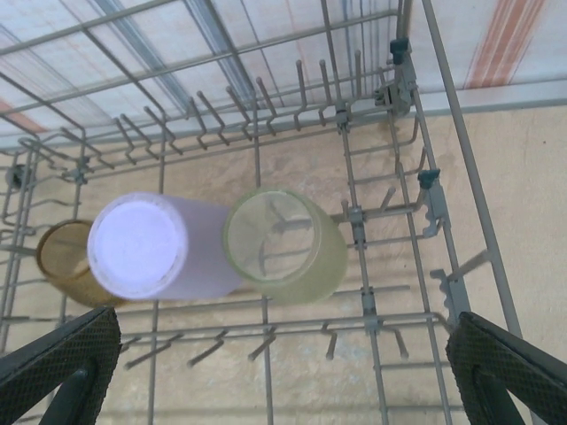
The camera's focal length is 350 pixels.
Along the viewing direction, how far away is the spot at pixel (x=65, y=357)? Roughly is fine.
7 cm
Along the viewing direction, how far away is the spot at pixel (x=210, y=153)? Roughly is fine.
41 cm
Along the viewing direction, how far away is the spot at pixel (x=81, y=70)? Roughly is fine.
39 cm
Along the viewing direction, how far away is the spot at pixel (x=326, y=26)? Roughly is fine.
31 cm
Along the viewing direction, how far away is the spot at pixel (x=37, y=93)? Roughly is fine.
43 cm
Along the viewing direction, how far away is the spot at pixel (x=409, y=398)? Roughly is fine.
29 cm
